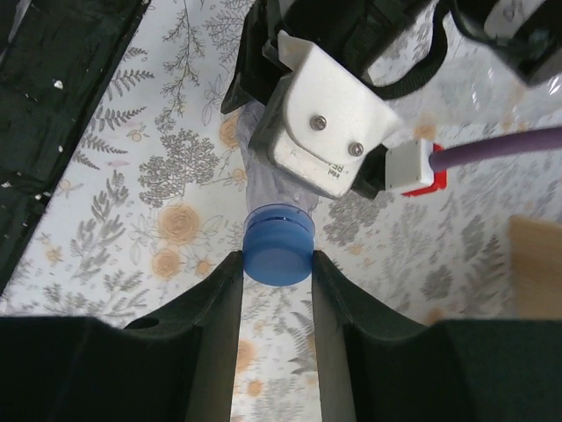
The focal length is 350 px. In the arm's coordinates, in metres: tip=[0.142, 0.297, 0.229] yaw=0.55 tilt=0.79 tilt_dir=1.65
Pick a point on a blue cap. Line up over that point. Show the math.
Blue cap: at (277, 248)
Going straight down, the gripper lands at: (278, 259)
Offset right in the image ≈ -0.003 m
Offset up in the image ≈ 0.007 m
Image right, in the arm's axes = (cos(yaw), sin(yaw)) = (cos(0.55), sin(0.55)) = (0.853, 0.523)
Image up, in the arm's axes = (-sin(yaw), cos(yaw)) = (-0.523, 0.853)
Move = offset right × image right + offset up × image up = -0.003 × (0.853, 0.523) + 0.007 × (-0.523, 0.853) = (-0.006, 0.004) m
Target = tip + move = (0.142, 0.297) + (-0.006, 0.004) = (0.136, 0.301) m
Distance to move = √((-0.006)² + 0.004²) = 0.007 m
Lined up to begin with (within 0.02 m)? 0.007 < 0.02, so yes
